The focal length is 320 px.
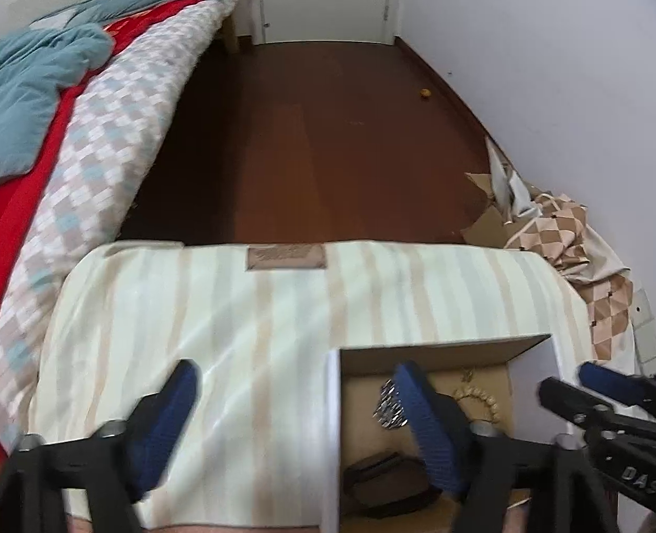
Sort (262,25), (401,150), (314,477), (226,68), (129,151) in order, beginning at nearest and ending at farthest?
(314,477)
(129,151)
(401,150)
(226,68)
(262,25)

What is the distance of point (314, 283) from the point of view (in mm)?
287

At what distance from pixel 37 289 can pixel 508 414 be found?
1.605ft

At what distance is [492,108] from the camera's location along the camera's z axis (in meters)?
1.068

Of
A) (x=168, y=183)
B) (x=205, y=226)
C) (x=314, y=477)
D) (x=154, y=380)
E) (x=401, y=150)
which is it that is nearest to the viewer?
(x=314, y=477)

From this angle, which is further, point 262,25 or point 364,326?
point 262,25

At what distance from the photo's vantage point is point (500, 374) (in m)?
0.253

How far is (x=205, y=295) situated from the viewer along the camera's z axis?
10.71 inches

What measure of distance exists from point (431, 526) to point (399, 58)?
2150mm

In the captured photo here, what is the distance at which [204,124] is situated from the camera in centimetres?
115.2

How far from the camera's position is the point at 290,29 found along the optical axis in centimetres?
164.5

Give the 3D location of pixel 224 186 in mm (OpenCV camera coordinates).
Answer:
(-327, -258, 966)

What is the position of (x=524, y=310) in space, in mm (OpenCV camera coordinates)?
(206, 43, 287)

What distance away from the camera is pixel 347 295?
0.282 m

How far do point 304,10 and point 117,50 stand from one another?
4.826ft

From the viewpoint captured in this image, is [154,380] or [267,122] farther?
[267,122]

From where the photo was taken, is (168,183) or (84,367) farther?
(168,183)

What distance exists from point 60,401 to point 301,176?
928 mm

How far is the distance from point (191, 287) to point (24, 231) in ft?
0.826

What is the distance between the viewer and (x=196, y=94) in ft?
4.234

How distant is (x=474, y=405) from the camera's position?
23.8 centimetres

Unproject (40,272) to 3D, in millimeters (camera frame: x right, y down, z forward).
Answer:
(-315, 3, 249)

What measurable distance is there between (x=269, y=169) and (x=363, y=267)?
822 millimetres
